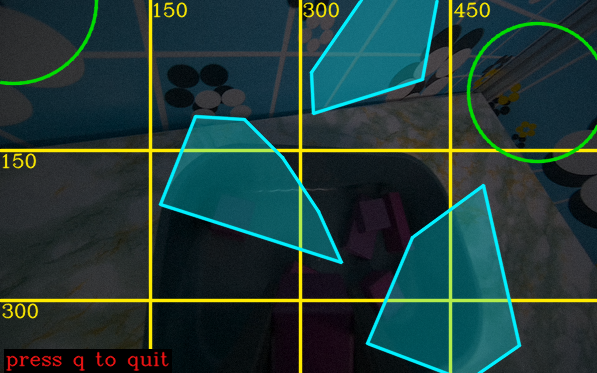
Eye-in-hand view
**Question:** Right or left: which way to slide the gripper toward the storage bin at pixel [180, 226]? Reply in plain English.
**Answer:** Left, no doubt.

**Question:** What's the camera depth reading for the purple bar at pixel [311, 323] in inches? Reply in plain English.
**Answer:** Somewhere near 2.8 in.

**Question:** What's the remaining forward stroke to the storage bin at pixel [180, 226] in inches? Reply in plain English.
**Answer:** 2.0 in ahead.

